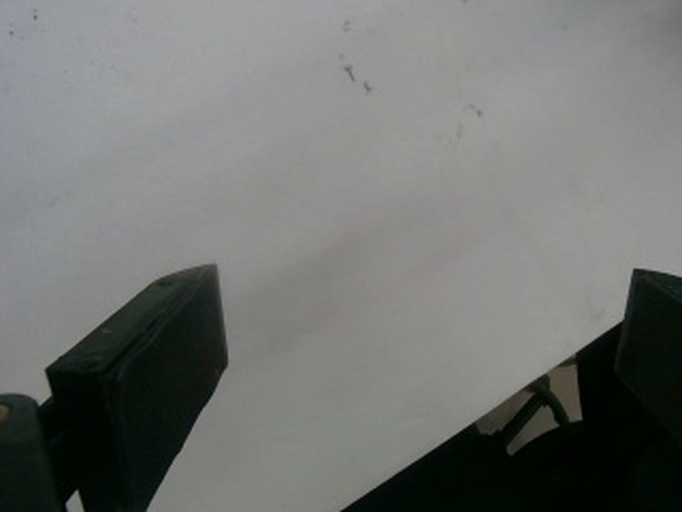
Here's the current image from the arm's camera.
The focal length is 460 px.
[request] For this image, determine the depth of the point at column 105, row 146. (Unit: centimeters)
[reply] About 19.0 centimeters
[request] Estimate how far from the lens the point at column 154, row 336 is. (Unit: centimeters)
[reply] About 7.1 centimeters
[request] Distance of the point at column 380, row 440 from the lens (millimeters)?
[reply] About 200 millimeters
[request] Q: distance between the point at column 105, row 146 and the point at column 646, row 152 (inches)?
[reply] About 9.8 inches
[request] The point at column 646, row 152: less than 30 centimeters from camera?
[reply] Yes
